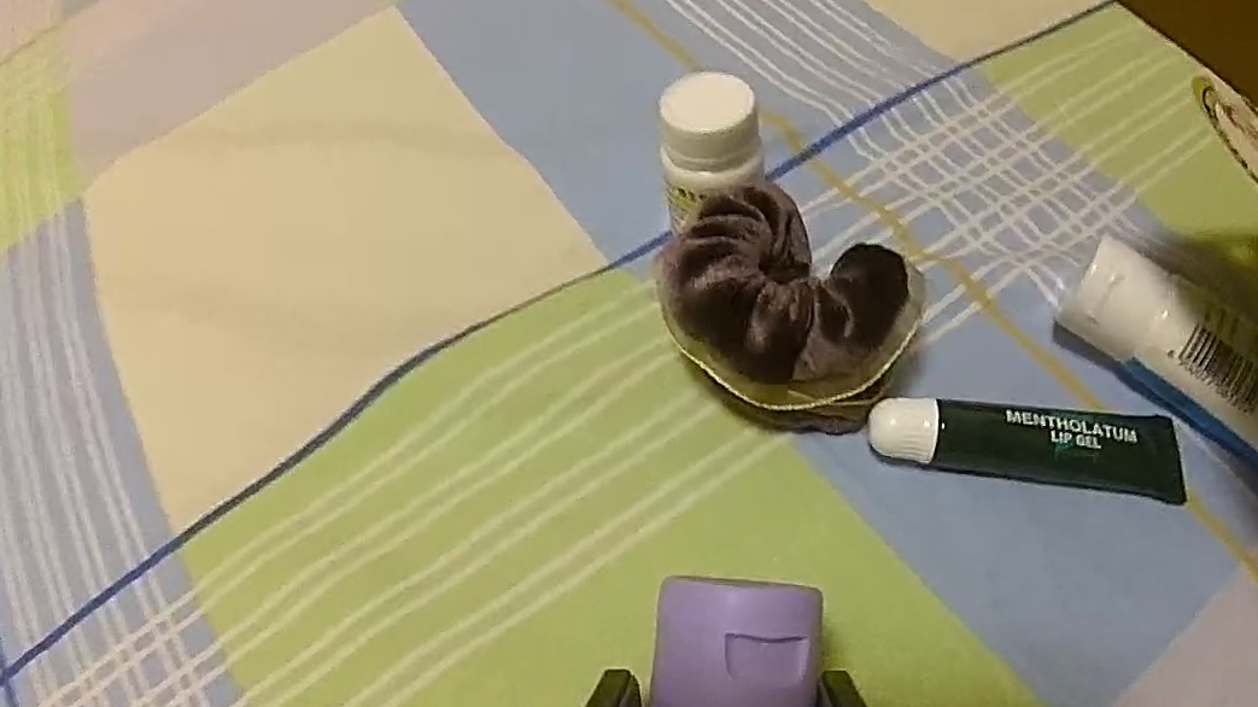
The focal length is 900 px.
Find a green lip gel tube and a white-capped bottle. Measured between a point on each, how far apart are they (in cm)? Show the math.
Green lip gel tube: pixel (1040, 447), depth ≈ 20.8 cm
White-capped bottle: pixel (708, 133), depth ≈ 21.2 cm
Difference in the image plane ≈ 11.2 cm
Depth difference = 21.2 - 20.8 = 0.4 cm
Straight-line distance = sqrt(difference in the image plane^2 + depth difference^2) = sqrt(11.2^2 + 0.4^2) = 11.2 cm
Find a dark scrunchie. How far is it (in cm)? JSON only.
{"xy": [787, 308], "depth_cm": 19.7}
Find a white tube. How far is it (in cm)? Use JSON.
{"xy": [1221, 356], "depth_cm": 20.4}
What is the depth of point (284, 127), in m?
0.278
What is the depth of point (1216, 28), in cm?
27.6
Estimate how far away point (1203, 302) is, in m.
0.208
